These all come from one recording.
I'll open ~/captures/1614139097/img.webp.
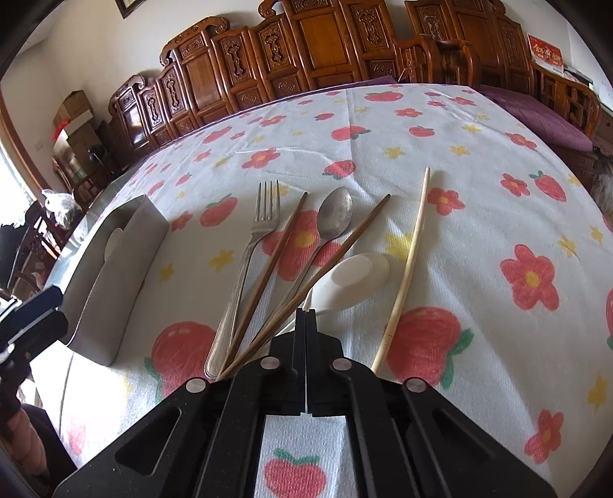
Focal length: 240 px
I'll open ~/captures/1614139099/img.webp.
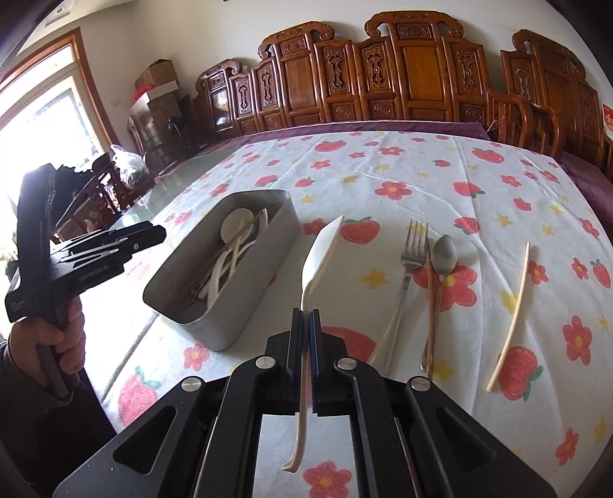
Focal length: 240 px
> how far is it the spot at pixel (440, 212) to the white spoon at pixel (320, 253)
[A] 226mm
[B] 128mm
[A]
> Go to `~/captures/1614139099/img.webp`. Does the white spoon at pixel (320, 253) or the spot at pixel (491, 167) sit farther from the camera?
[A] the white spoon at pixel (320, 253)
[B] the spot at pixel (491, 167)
[B]
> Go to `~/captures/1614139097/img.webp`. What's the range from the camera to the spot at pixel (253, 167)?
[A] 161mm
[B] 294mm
[B]
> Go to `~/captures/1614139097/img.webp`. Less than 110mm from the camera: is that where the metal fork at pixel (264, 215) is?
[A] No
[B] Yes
[A]
